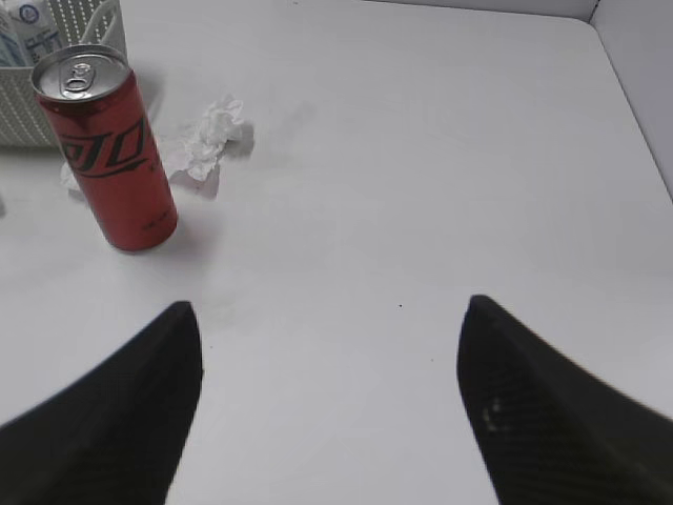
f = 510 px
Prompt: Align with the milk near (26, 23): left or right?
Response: Left.

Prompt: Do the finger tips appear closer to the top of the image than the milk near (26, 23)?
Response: No.

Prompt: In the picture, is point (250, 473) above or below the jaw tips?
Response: Below.

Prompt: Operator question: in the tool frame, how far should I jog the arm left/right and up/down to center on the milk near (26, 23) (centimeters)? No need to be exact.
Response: Left 23 centimeters, then up 5 centimeters.

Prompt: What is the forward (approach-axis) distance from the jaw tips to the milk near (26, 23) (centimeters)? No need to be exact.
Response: 34 centimeters.

